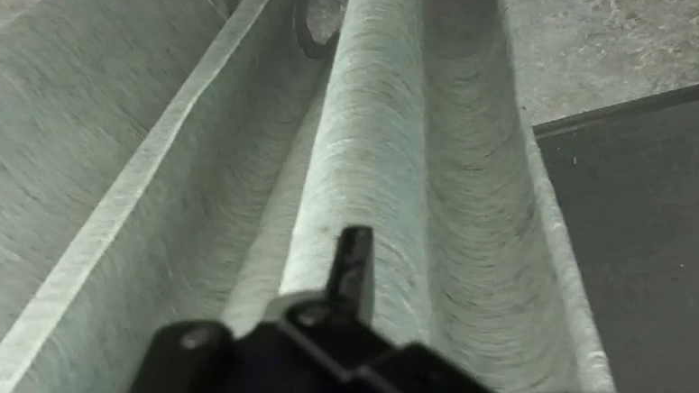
Query: What's the distance to the spot at (96, 1) from the camera position in centimetres?
Result: 86cm
Query: distance camera the spot at (586, 213)
Answer in centimetres.
Result: 157cm
Query: Give me the range from the camera to the spot at (180, 41). Answer in centimetres.
Result: 97cm
Query: Say which is more distant from the camera: the spot at (624, 223) or the spot at (166, 53).
Result: the spot at (624, 223)
Query: So how far is the spot at (166, 53) from the spot at (561, 196) in centimetres?
Result: 100cm
Query: Could you estimate how far the spot at (561, 196) is from the camera in centimetres?
Result: 154cm
Query: Find the distance between the spot at (624, 223) and the spot at (586, 213). Answer in centimetres.
Result: 11cm
